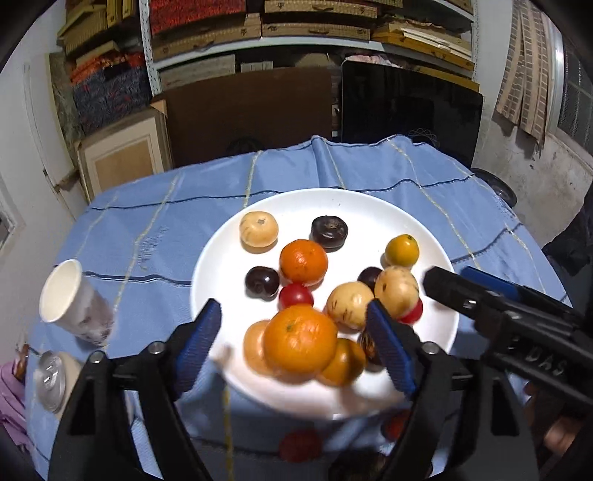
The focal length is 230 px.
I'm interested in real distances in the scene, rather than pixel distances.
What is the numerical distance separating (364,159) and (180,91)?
0.972 metres

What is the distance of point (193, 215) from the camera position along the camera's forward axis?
31.8 cm

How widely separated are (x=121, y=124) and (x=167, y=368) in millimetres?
1283

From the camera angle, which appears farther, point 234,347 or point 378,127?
point 378,127

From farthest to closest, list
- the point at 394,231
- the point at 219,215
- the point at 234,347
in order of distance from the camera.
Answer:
the point at 219,215, the point at 394,231, the point at 234,347

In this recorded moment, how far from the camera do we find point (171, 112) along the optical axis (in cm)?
86.2

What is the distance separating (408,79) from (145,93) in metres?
1.344

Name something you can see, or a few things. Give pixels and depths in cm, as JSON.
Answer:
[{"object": "dozen mixed fruits", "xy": [303, 262], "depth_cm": 19.8}]

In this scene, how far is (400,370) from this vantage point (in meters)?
0.068

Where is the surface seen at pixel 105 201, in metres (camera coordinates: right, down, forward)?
(-0.413, -0.092, 0.368)

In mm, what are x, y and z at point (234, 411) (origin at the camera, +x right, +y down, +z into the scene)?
(-47, 136, 143)

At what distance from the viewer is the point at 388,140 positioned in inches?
17.25

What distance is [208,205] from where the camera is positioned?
0.332m

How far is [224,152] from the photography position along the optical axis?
1060mm

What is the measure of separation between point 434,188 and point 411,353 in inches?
14.70

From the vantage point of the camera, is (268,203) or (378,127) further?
(378,127)

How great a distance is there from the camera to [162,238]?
28.7cm

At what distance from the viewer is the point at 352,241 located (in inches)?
10.24
